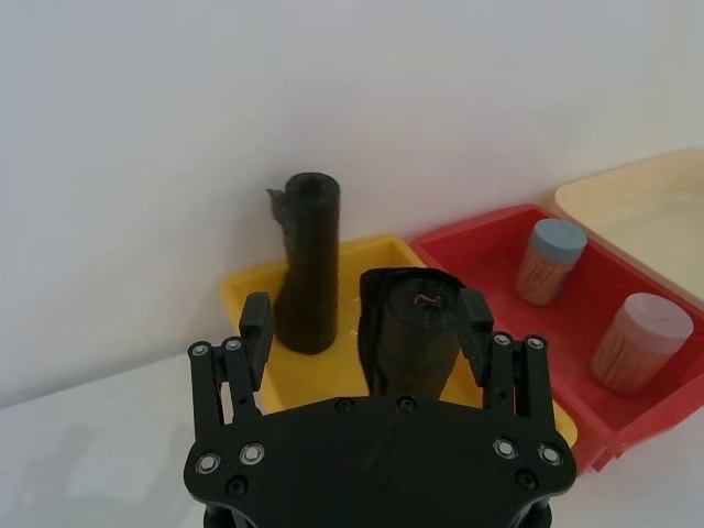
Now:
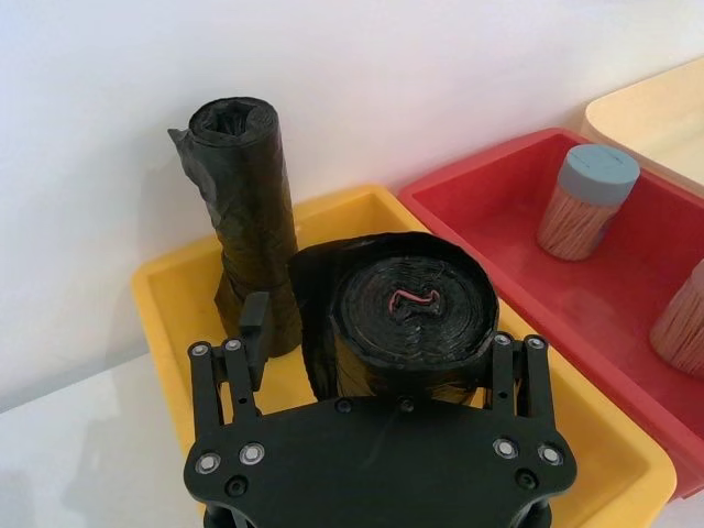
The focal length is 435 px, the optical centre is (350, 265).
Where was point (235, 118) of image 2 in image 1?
[313, 186]
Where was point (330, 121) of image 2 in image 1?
[367, 190]
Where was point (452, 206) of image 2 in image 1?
[449, 256]
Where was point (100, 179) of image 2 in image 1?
[214, 217]
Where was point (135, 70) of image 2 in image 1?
[253, 152]
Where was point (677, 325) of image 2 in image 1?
[605, 353]
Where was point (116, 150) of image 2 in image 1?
[229, 199]
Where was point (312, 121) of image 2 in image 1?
[356, 189]
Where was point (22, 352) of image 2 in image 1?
[132, 333]
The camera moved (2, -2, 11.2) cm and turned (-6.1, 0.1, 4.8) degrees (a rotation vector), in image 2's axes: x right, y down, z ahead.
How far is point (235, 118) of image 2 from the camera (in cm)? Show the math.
Same point in image 1: (313, 186)
Lens distortion: small
Without the rotation = (313, 186) rotated by (6.1, -0.1, -4.8) degrees = (303, 141)
Disparity in x = 303 - 235 = 68 px
Pixels from centre = 303 - 350 = -47 px
Depth = (focal length * move right - pixels from centre * move ahead) / disparity = (435 * 2 - (-47) * 11.2) / 68 = (870 - (-526.4)) / 68 = 1396.4 / 68 = 20.5 cm
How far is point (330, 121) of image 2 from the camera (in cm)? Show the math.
Same point in image 1: (367, 190)
Lens distortion: small
Without the rotation = (367, 190) rotated by (6.1, -0.1, -4.8) degrees = (358, 140)
Disparity in x = 358 - 330 = 28 px
Pixels from centre = 358 - 350 = 8 px
Depth = (focal length * move right - pixels from centre * move ahead) / disparity = (435 * 2 - 8 * 11.2) / 28 = (870 - 89.6) / 28 = 780.4 / 28 = 27.9 cm
